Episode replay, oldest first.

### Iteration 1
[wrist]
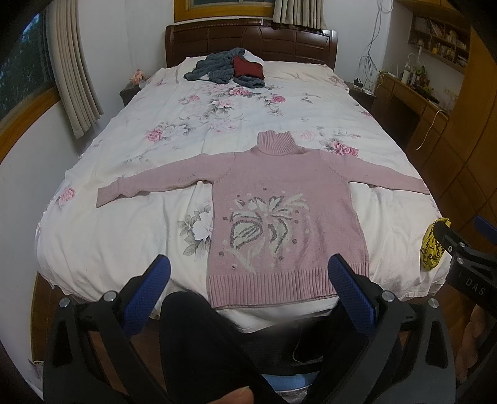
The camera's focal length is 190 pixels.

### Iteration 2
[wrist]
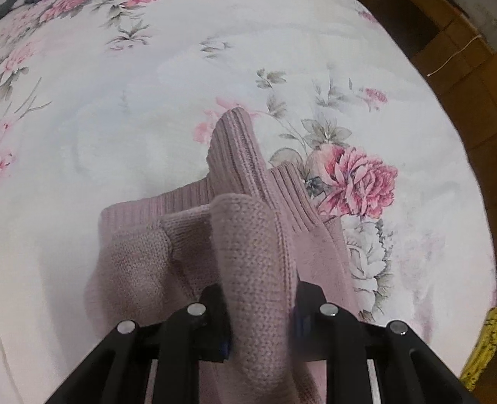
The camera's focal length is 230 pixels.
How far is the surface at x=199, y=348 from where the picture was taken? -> Roughly 66 mm.
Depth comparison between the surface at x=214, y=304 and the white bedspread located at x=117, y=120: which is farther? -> I think the white bedspread located at x=117, y=120.
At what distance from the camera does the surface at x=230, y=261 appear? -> I'd say 87 mm.
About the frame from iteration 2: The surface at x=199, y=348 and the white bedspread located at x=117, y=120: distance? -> Roughly 253 mm.
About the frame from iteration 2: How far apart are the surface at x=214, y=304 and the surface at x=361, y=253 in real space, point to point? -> ~190 mm
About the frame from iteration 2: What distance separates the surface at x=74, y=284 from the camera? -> 170 mm.
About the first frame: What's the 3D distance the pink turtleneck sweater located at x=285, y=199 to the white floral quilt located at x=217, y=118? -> They're about 574 mm apart.
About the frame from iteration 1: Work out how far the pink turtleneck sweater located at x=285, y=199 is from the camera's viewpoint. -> Maybe 552 mm.
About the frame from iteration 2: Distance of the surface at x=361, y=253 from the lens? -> Close to 220 mm.
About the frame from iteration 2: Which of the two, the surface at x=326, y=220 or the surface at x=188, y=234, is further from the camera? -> Looks like the surface at x=326, y=220.
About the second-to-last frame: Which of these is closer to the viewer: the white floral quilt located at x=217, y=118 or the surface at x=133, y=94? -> The white floral quilt located at x=217, y=118.
